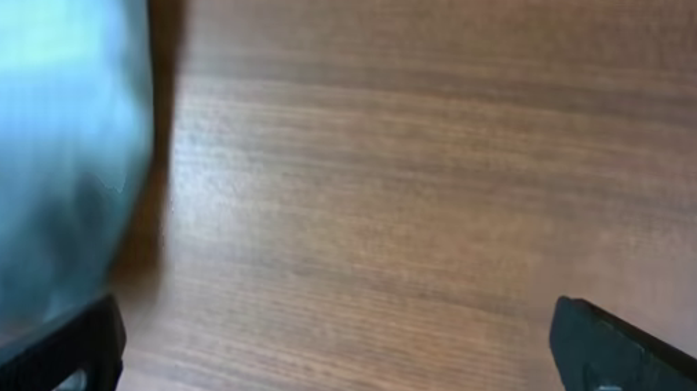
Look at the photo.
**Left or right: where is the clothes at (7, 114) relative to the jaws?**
The clothes at (7, 114) lies to the gripper's left.

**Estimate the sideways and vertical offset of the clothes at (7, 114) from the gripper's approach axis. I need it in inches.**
The in-plane displacement from the gripper axis to the clothes at (7, 114) amounts to 8.4 in left and 0.8 in down.

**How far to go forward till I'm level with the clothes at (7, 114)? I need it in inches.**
The axial distance from the jaws to the clothes at (7, 114) is 7.4 in.

